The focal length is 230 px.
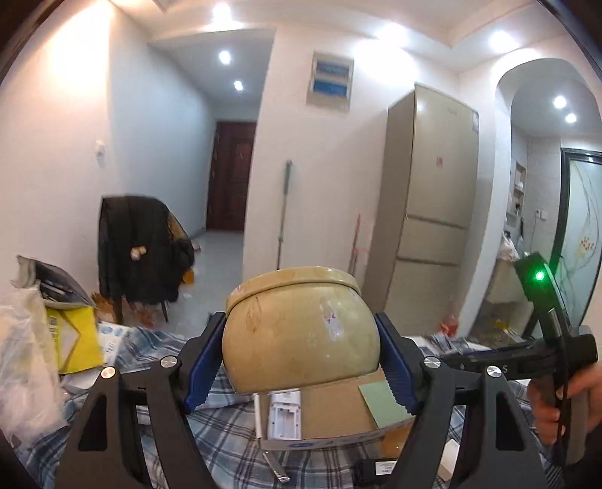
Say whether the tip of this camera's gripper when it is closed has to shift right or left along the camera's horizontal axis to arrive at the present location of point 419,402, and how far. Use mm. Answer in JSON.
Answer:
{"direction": "right", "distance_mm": 39}

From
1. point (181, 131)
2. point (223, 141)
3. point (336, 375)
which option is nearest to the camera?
point (336, 375)

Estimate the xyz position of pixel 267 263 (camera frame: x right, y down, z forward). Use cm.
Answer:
(-24.7, 7.4, 170.5)

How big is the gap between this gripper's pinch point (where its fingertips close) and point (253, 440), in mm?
211

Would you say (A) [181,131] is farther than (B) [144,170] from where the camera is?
Yes

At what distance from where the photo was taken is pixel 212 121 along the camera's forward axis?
3.507m

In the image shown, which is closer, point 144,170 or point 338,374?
point 338,374

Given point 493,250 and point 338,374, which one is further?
point 493,250

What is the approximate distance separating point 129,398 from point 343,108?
1807mm

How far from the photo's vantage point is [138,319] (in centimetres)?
137.4

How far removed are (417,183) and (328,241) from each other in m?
0.775

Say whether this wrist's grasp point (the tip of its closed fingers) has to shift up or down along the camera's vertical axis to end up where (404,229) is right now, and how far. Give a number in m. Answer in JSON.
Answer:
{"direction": "up", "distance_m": 0.173}

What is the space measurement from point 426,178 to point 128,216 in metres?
1.703

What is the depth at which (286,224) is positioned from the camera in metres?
1.639

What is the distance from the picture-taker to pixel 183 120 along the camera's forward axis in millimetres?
2464

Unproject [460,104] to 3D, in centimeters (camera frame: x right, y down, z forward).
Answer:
(100.5, -94.1, 96.1)

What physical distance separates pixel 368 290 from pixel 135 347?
1.576 metres

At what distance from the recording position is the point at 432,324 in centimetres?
140.7

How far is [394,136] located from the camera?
1321 mm

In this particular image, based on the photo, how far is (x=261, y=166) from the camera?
1.526 metres

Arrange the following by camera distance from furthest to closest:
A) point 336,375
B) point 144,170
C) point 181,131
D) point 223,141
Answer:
1. point 223,141
2. point 181,131
3. point 144,170
4. point 336,375

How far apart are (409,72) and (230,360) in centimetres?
221.8

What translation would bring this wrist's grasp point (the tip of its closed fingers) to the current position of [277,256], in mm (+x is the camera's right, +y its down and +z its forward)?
(-172, -14, 1559)

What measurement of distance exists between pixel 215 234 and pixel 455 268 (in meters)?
3.836

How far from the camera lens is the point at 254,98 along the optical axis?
314.5 cm

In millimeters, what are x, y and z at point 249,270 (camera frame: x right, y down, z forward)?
(-387, 123, 1715)

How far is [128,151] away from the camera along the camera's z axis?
1527 millimetres
